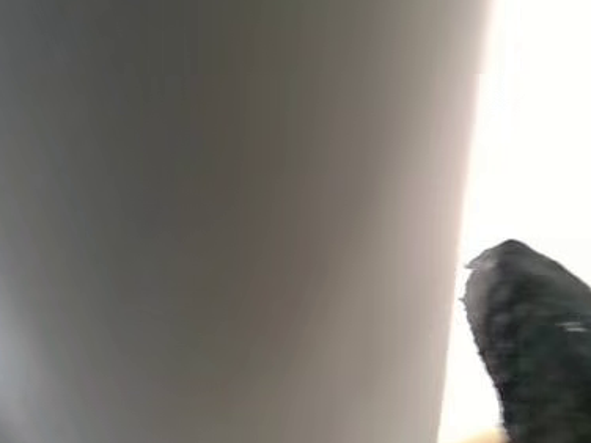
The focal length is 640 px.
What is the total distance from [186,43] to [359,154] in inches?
0.65

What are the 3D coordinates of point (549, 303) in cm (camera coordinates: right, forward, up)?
(3.0, 8.0, -1.0)

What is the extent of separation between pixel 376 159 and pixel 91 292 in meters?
0.026

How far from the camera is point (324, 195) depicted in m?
0.051

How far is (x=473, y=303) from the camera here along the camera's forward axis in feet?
0.306

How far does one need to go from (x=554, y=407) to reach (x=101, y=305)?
53 mm

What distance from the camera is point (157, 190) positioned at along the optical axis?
0.047 meters

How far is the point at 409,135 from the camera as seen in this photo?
54 mm

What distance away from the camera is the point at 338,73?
0.153 feet

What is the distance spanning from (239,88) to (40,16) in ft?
0.046

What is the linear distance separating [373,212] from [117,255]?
0.071ft

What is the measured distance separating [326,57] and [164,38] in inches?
0.45

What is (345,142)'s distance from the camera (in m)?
0.050

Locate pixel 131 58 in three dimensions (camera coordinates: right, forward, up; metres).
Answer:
(-0.011, 0.042, 0.011)

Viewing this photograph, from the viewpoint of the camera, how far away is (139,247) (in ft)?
0.161

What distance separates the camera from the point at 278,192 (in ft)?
0.162

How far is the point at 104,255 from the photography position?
0.049m

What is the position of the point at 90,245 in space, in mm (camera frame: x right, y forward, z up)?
(-16, 48, -2)
